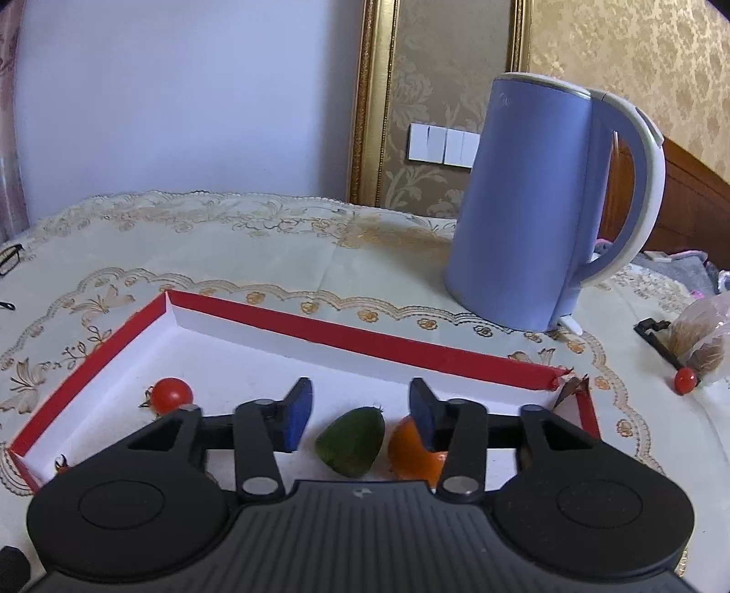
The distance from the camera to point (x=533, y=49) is six hundred sixteen millimetres.
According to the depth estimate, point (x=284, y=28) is six hundred twenty-two millimetres from the camera.
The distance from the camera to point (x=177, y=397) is one hundred seventy-five millimetres.
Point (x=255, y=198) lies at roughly five hundred fifty-three millimetres from the camera.
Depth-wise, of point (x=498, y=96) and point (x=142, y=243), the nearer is point (x=498, y=96).
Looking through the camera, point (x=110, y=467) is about fifty-one millimetres away.
